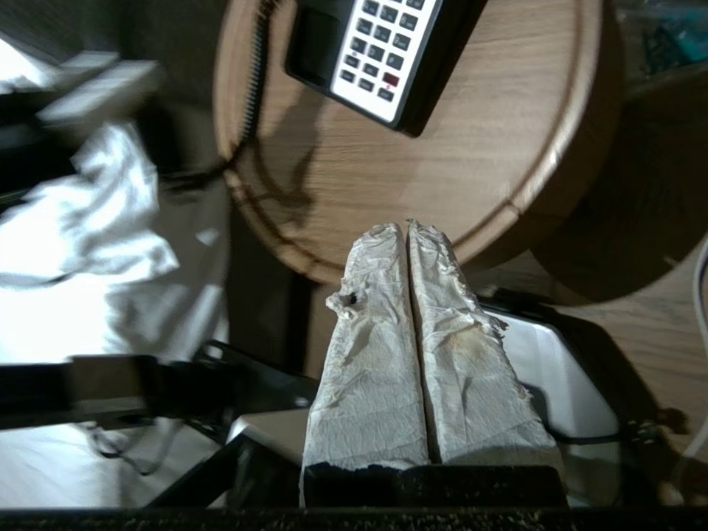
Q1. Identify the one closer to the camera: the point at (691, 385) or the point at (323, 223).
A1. point at (323, 223)

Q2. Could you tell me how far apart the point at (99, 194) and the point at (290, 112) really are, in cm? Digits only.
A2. 42.6

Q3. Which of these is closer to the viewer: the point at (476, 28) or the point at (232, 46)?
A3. point at (476, 28)

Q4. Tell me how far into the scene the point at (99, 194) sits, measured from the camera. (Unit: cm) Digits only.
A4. 74.0

